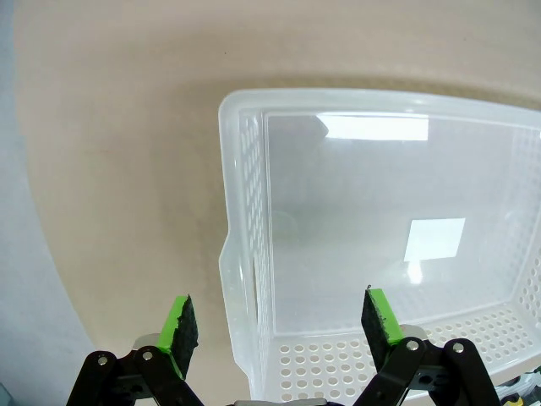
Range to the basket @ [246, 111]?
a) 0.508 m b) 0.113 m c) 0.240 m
b)

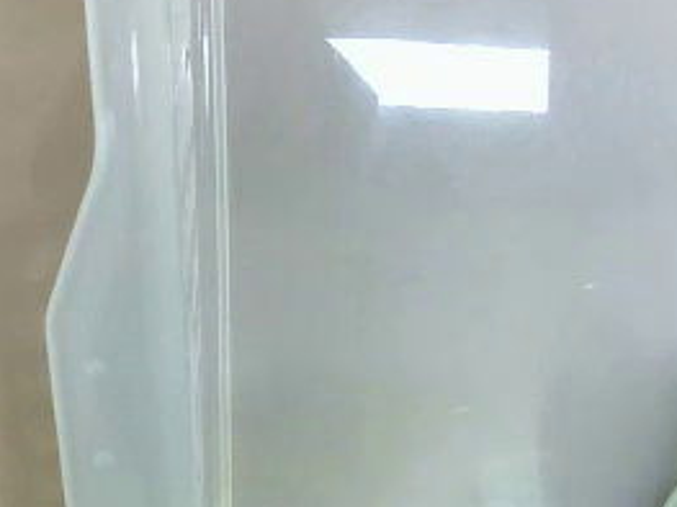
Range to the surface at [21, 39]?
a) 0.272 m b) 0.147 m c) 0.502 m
b)

